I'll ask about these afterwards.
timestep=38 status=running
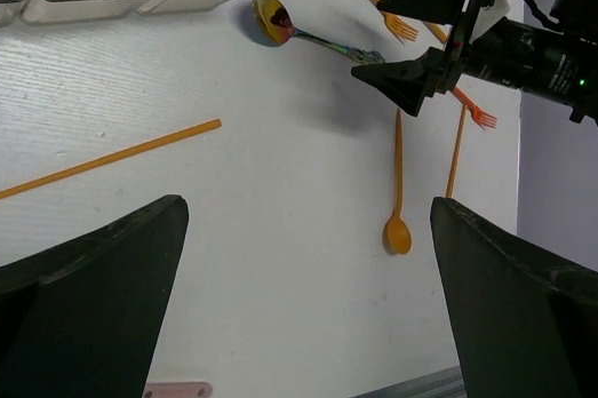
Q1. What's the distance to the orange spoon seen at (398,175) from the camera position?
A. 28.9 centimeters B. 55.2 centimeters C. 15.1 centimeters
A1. B. 55.2 centimeters

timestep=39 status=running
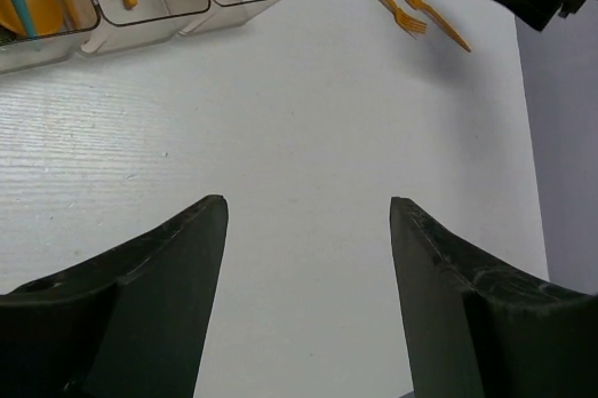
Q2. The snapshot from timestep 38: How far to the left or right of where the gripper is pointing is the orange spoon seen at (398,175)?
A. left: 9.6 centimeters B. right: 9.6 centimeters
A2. B. right: 9.6 centimeters

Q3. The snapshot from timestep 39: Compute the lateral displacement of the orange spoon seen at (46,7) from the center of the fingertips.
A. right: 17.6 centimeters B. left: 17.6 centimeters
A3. B. left: 17.6 centimeters

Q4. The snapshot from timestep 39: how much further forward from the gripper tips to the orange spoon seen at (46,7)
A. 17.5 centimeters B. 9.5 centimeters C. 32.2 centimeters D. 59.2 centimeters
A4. A. 17.5 centimeters

